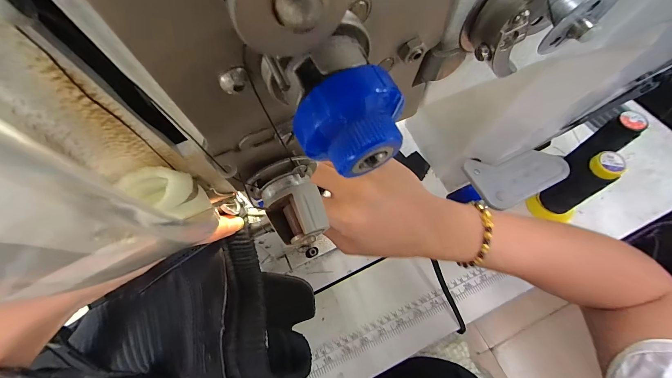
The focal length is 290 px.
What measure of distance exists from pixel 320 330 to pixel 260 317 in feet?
0.58

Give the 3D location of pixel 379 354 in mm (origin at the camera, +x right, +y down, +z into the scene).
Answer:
(54, 204, 361)

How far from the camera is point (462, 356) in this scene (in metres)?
0.54

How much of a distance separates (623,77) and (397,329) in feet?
1.19

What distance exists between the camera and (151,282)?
218 millimetres

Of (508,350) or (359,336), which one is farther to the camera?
(508,350)

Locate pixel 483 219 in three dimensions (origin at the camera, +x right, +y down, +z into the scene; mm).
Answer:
(113, 23, 223)

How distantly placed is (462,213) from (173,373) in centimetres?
24.5

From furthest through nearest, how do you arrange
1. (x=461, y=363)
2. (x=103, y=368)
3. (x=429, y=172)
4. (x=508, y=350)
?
(x=508, y=350), (x=461, y=363), (x=429, y=172), (x=103, y=368)

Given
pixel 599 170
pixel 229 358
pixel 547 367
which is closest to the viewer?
pixel 229 358

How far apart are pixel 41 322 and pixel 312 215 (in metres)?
0.17

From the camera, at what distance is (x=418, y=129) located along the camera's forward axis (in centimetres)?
45.4

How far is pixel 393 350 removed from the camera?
14.20 inches

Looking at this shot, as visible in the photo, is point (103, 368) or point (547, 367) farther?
point (547, 367)

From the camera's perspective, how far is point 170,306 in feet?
0.71

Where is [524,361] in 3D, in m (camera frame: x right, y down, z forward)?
(0.735, 0.673, 1.141)

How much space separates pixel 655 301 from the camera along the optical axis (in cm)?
24.3

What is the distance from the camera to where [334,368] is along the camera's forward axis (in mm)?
359

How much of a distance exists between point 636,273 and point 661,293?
0.02m

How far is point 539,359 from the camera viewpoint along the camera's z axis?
3.572 feet

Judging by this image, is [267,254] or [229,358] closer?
[229,358]

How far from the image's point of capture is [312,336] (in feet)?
1.22

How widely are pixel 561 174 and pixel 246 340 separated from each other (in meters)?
0.39
